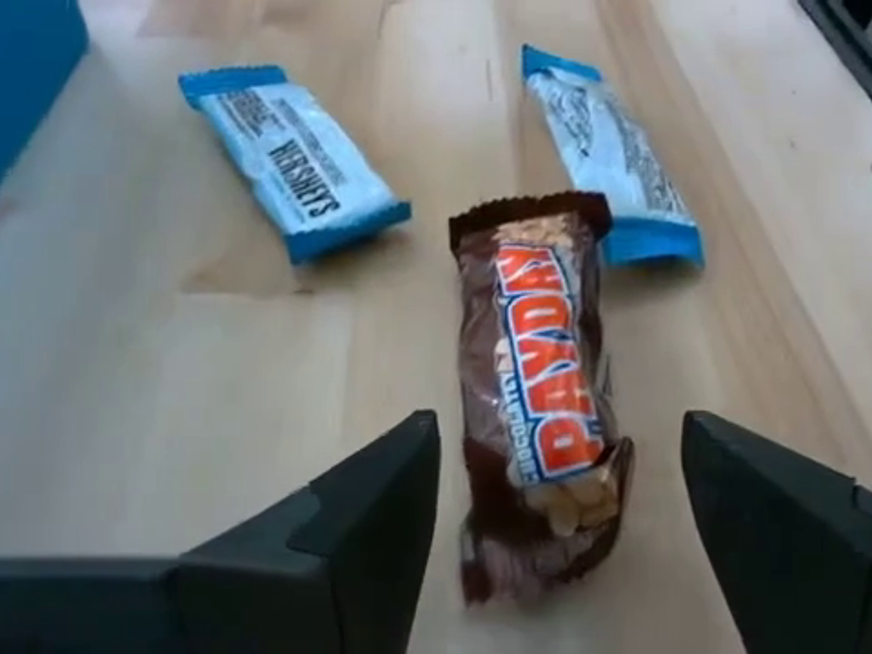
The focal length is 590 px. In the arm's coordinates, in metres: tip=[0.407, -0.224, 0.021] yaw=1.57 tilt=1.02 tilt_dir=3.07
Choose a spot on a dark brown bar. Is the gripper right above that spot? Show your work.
Dark brown bar: pixel (538, 393)
Where the gripper would land: (564, 435)
Gap right in the image ≈ -0.005 m
Gap up in the image ≈ 0.005 m
Image right, in the arm's axes = (cos(yaw), sin(yaw)) = (cos(1.57), sin(1.57)) = (0.001, 1.000)
Image up, in the arm's axes = (-sin(yaw), cos(yaw)) = (-1.000, 0.001)
Move = gap right · image right + gap up · image up = -0.005 · (0.001, 1.000) + 0.005 · (-1.000, 0.001) = (-0.005, -0.005) m
New position = tip + move = (0.407, -0.224) + (-0.005, -0.005) = (0.402, -0.229) m
Length of the move = √((-0.005)² + (-0.005)²) = 0.007 m
Lined up (within 0.02 m)? 0.007 < 0.02, so yes
